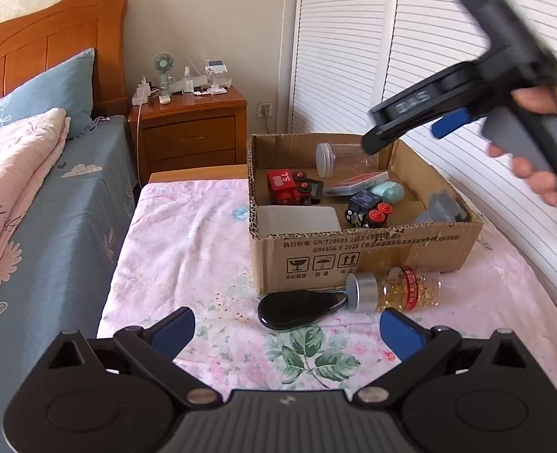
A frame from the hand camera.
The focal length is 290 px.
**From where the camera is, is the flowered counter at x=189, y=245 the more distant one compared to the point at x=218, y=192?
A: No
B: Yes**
A

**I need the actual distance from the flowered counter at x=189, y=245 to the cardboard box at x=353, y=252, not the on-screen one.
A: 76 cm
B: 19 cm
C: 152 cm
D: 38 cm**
B

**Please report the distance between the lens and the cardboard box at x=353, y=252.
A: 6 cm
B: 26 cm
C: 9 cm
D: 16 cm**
B

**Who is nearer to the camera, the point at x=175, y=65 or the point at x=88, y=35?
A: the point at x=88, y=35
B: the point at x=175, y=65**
A

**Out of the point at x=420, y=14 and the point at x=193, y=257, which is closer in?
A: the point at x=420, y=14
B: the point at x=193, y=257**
B

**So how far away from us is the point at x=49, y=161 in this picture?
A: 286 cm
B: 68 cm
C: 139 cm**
B

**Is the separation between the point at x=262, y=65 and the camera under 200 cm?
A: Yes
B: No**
A

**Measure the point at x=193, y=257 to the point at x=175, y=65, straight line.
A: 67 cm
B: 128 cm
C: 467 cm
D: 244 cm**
B

